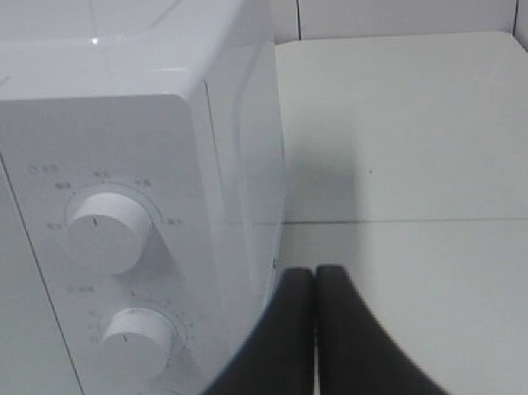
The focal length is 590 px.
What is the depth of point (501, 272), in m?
0.51
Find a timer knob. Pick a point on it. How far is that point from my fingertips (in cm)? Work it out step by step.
Where the fingertips would meet: at (306, 306), depth ≈ 12.0 cm
Timer knob: at (109, 229), depth ≈ 27.0 cm
Ahead = object depth - fingertip depth = 27.0 - 12.0 = 15.0 cm
Right of the fingertips ≈ -8.9 cm
Down from the fingertips ≈ 0.3 cm
Distance = sqrt(ahead^2 + right^2 + down^2) = sqrt(15.0^2 + (-8.9)^2 + 0.3^2) = 17.4 cm
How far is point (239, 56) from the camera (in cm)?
36.3
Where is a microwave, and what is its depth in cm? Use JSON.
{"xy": [106, 149], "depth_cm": 26.7}
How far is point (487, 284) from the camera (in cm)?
49.8
